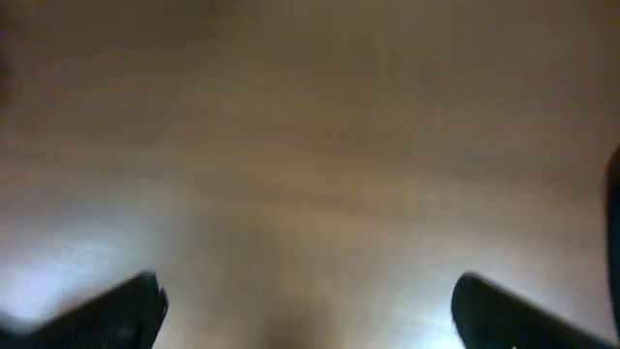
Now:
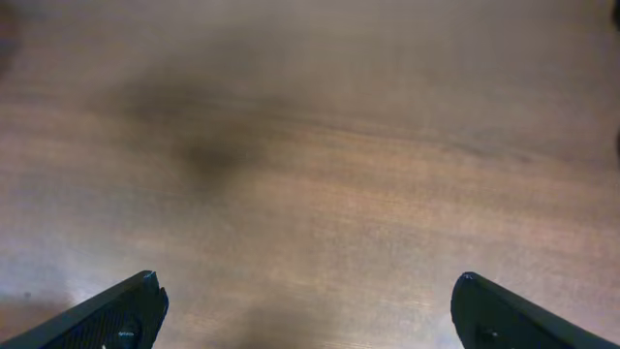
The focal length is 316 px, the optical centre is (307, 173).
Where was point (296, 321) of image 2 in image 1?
[301, 324]
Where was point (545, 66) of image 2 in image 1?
[551, 77]
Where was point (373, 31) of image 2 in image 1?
[368, 35]
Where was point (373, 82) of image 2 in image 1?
[366, 102]
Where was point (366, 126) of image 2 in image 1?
[359, 152]
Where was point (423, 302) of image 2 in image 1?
[402, 312]
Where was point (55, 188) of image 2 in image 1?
[90, 215]
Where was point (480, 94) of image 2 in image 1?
[476, 114]
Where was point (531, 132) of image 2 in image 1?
[520, 156]
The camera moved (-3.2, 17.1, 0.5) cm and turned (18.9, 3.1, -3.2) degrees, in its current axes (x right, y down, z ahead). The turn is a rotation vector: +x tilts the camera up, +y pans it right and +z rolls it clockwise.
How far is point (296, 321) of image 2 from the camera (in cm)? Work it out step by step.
Same point in image 1: (301, 324)
Lens distortion: small
Without the rotation = (301, 324) rotated by (-18.9, -3.1, 3.2) degrees = (266, 482)
Parallax in y = 482 - 321 = 161 px
Pixels from centre = 482 - 173 = 309 px
Depth = (focal length × move down - pixels from centre × move ahead) / parallax = (316 × 17.1 - 309 × 0.5) / 161 = (5403.6 - 154.5) / 161 = 5249.1 / 161 = 32.6 cm
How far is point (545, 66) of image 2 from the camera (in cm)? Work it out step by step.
Same point in image 1: (551, 77)
Lens distortion: small
Without the rotation = (551, 77) rotated by (-18.9, -3.1, 3.2) degrees = (519, 198)
Parallax in y = 198 - 66 = 132 px
Pixels from centre = 198 - 173 = 25 px
Depth = (focal length × move down - pixels from centre × move ahead) / parallax = (316 × 17.1 - 25 × 0.5) / 132 = (5403.6 - 12.5) / 132 = 5391.1 / 132 = 40.8 cm
